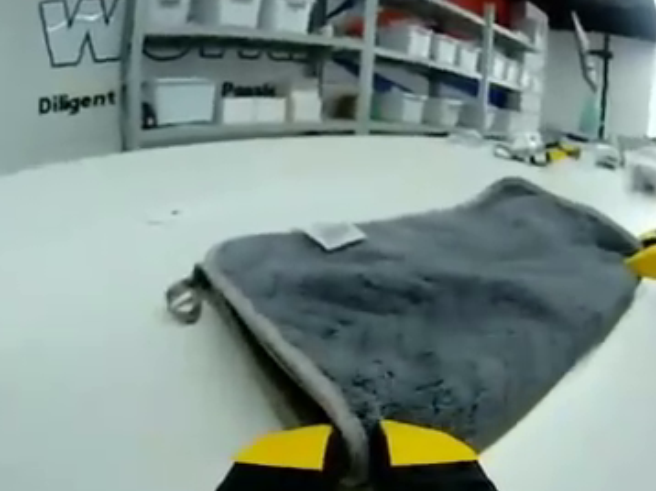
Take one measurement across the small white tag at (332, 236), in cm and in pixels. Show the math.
Real size ≈ 3.4 cm
Opposite edges: (310, 236), (365, 236)
Size in pixels = 365 − 310 = 55 px
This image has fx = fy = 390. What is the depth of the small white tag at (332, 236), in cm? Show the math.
Distance from the camera = focal length × real size ÷ size in pixels = 390 × 3.4 ÷ 55 = 24.1 cm
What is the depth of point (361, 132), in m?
2.584
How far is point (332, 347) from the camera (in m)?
0.144
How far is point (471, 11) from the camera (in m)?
3.727
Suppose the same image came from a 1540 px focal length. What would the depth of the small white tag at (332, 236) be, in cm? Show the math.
Distance from the camera = focal length × real size ÷ size in pixels = 1540 × 3.4 ÷ 55 = 95.2 cm
